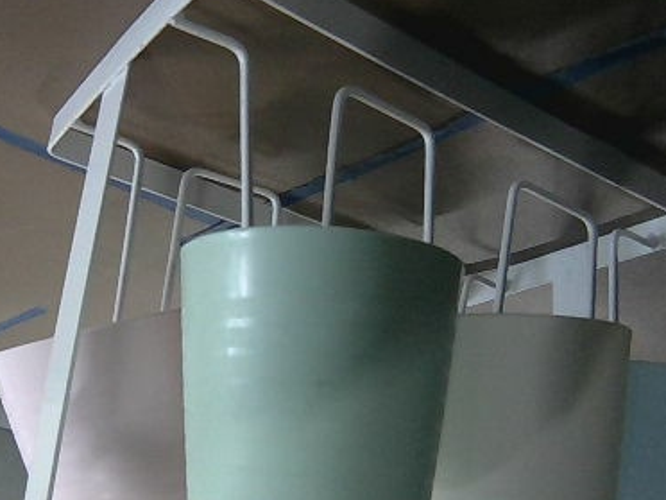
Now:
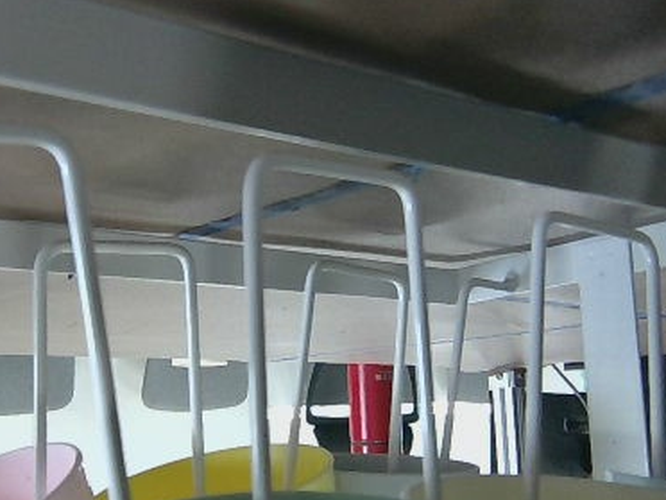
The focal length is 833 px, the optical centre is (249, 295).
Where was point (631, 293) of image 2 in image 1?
[590, 286]
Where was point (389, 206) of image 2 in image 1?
[416, 182]
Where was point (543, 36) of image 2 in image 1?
[508, 23]
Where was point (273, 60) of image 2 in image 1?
[363, 15]
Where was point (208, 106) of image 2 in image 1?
[329, 26]
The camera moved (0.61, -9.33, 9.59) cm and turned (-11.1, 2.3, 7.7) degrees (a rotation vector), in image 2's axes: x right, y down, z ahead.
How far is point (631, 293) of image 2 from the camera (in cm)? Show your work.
Match in image 1: (590, 286)
Lens distortion: small
Corrected for the turn = (590, 286) rotated by (11.1, -2.3, -7.7) degrees = (545, 80)
Parallax in y = 80 - 293 = -213 px
Pixels from centre = 80 - 295 = -215 px
Depth = (focal length * move down - pixels from centre * move ahead) / parallax = (833 * (-9.33) - (-215) * 9.59) / (-213) = (-7771.89 - (-2061.85)) / (-213) = -5710.04 / (-213) = 26.8 cm
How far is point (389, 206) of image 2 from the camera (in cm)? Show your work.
Match in image 1: (416, 182)
Lens distortion: small
Corrected for the turn = (416, 182) rotated by (11.1, -2.3, -7.7) degrees = (360, -8)
Parallax in y = -8 - 206 = -214 px
Pixels from centre = -8 - 295 = -303 px
Depth = (focal length * move down - pixels from centre * move ahead) / parallax = (833 * (-9.33) - (-303) * 9.59) / (-214) = (-7771.89 - (-2905.77)) / (-214) = -4866.12 / (-214) = 22.7 cm
